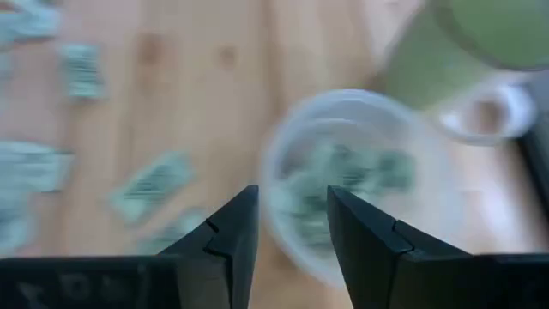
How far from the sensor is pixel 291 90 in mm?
254

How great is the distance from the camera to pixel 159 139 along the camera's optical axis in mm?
219

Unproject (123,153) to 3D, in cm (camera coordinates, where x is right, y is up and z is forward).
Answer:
(-11.3, 0.0, 21.1)

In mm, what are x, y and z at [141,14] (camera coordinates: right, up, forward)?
(-120, 126, 253)

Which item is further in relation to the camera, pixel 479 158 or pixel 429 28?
pixel 479 158

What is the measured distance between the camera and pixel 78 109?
0.22 m

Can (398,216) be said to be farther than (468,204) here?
No

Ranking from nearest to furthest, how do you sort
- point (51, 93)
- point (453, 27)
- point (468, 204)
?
point (453, 27) → point (51, 93) → point (468, 204)

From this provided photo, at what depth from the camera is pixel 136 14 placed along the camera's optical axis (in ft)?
0.83

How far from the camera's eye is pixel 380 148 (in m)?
0.19

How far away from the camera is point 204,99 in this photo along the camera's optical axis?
237 mm

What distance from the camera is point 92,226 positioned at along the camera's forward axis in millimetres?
192

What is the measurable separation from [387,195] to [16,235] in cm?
24.1

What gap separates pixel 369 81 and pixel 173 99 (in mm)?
183

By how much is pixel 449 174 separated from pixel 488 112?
187 millimetres

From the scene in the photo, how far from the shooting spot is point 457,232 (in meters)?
0.24

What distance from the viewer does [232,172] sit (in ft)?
0.72

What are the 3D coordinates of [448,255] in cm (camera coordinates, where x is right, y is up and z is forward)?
(3.8, -2.2, 6.0)

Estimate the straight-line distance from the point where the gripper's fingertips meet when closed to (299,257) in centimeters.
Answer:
3.6

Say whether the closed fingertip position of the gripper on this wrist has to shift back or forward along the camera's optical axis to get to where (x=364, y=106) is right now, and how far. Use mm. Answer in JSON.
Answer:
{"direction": "forward", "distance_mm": 55}

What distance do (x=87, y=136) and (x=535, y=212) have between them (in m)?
0.39

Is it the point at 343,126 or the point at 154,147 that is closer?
the point at 343,126

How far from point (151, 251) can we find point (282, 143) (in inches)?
4.83

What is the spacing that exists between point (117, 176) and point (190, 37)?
13.8cm

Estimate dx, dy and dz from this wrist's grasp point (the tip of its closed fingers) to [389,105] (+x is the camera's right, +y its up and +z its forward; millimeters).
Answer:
(57, 46, 53)

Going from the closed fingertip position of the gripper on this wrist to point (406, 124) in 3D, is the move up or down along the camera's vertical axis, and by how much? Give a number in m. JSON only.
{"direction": "up", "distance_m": 0.035}

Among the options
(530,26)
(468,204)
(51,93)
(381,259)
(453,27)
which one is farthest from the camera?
(468,204)
